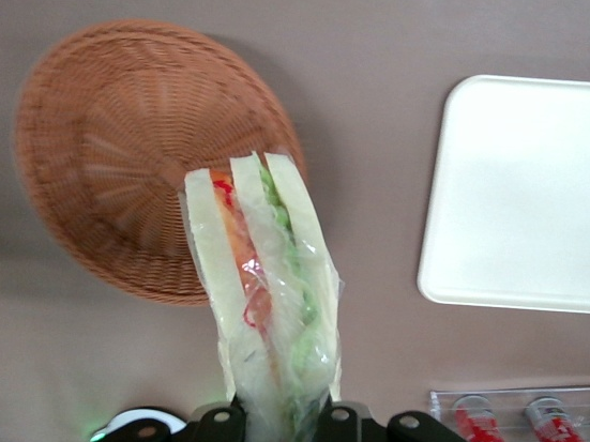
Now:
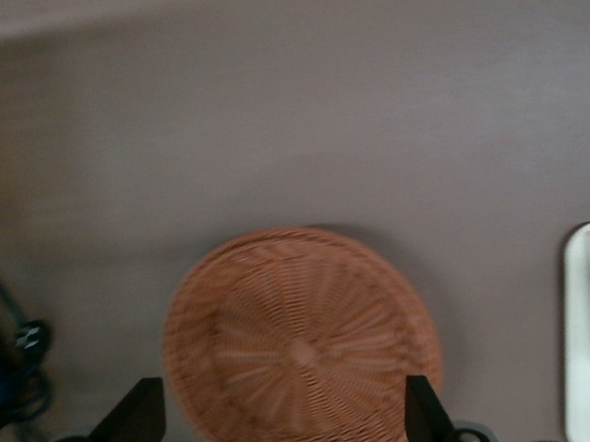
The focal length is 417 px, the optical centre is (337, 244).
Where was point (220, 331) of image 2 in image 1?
[87, 141]
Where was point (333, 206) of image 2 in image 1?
[217, 13]
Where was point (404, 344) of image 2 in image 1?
hidden
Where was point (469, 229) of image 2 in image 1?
[357, 64]
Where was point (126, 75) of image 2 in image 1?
out of view
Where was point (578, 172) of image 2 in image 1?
[474, 18]
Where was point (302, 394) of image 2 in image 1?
[174, 218]
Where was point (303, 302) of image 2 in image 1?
[178, 120]
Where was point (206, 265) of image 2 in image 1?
[60, 53]
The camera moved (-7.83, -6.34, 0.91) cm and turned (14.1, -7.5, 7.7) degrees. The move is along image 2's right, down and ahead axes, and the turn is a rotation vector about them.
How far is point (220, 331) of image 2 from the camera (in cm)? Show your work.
Same point in image 1: (87, 141)
Lens distortion: small
With the camera's turn undone = (87, 141) rotated by (-14.1, 7.5, -7.7) degrees = (156, 276)
Shift in x = 156 − 220 = -64 px
Pixels from centre = 156 − 337 = -181 px
Depth = (focal length × move right − pixels from centre × move ahead) / shift = (417 × (-7.83) − (-181) × 0.91) / (-64) = (-3265.11 − (-164.71)) / (-64) = -3100.4 / (-64) = 48.4 cm
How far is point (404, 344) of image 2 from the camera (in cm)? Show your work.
Same point in image 1: hidden, so can't triangulate
Depth ≈ 44.4 cm
